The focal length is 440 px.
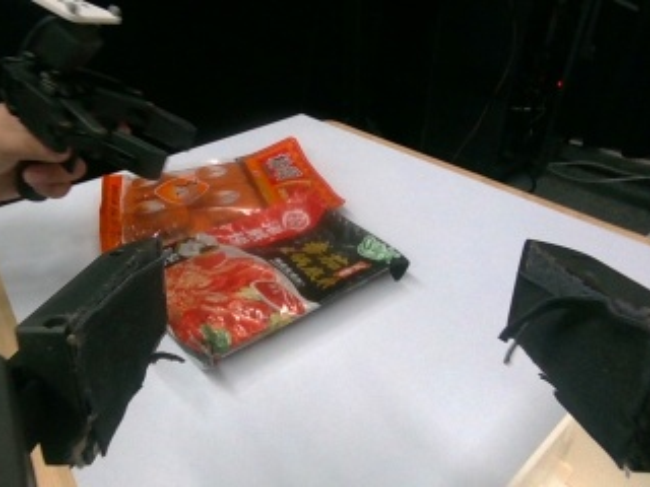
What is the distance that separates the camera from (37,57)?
303 millimetres

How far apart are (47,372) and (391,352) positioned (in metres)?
0.29

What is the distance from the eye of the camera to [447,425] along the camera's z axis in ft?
0.94

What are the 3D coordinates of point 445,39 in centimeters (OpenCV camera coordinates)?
(38.9, -66.2, 145.4)

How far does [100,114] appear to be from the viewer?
34.4cm

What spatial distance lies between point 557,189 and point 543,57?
1.844 ft

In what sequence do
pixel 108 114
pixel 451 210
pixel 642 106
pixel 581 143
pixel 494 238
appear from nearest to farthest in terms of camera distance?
pixel 108 114 → pixel 494 238 → pixel 451 210 → pixel 642 106 → pixel 581 143

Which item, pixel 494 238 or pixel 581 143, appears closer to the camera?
pixel 494 238

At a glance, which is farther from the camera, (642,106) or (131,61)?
(642,106)

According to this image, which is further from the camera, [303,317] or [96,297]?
[303,317]

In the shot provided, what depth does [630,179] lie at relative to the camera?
72.87 inches

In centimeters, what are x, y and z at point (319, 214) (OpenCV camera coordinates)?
(-0.6, -3.0, 44.5)

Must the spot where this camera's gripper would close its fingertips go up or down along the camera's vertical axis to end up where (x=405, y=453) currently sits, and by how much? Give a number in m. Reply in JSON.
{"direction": "down", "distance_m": 0.120}

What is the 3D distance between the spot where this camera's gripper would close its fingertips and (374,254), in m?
0.28

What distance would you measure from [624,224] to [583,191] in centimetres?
23.4

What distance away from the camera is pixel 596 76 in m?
1.97

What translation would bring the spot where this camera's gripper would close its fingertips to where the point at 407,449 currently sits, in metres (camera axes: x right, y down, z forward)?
(0.049, 0.119, 0.159)

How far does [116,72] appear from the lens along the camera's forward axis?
1124 millimetres

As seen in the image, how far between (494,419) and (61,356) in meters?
0.29

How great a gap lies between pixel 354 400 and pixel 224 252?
6.53 inches

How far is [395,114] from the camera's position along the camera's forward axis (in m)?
1.68

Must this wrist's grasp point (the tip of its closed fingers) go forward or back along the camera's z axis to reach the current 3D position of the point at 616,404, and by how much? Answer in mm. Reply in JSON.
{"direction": "back", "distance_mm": 39}

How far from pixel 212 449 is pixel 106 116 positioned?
0.876 feet

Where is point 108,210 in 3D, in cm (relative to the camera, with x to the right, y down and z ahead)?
(-23.4, -3.6, 46.0)

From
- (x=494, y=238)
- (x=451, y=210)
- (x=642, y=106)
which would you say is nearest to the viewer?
(x=494, y=238)

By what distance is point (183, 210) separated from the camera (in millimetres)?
466

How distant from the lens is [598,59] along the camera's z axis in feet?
6.36
